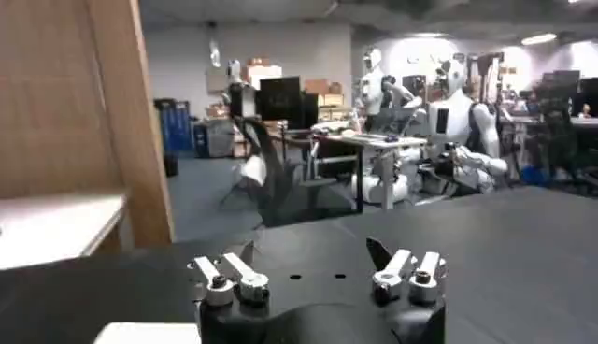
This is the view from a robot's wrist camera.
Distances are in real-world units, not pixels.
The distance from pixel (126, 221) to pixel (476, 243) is 1.09 metres.
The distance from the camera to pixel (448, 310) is 0.38 metres.
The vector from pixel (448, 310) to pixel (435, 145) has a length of 1.93 metres.
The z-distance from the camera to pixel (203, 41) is 6.76 metres.
